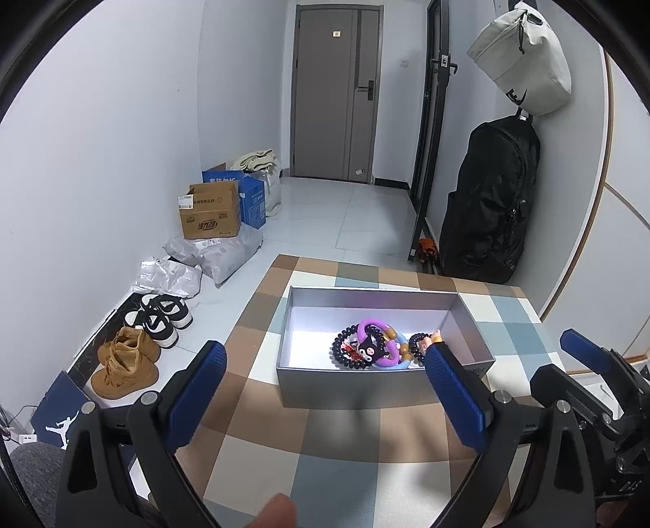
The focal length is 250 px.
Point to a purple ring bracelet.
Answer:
(376, 341)

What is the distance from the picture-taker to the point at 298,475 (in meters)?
0.146

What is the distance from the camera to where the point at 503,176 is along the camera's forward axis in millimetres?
385

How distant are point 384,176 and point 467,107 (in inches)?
62.19

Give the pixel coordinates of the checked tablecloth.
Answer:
(345, 459)

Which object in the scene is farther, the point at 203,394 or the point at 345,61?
the point at 345,61

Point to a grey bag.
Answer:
(524, 60)

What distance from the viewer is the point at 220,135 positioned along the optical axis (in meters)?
1.221

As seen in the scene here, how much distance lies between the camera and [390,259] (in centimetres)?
122.6

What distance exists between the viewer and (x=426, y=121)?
1.684m

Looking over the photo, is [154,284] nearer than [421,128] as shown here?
Yes

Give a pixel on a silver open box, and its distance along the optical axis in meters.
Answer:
(362, 390), 0.178 meters

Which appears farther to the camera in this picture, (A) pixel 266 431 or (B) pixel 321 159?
(B) pixel 321 159

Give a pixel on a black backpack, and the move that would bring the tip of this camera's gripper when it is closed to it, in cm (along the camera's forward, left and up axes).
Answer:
(488,203), offset (30.9, -35.4, 19.3)

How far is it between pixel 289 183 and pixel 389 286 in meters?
2.161

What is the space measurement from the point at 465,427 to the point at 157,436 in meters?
0.094

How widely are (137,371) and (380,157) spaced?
8.106 feet

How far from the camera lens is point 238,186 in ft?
3.604

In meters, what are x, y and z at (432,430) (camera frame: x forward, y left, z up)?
(0.178, -0.096, -0.136)

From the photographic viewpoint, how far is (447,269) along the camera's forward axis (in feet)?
2.049

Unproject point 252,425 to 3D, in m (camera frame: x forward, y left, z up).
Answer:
(0.179, 0.060, -0.125)

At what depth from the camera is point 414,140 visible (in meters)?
2.041
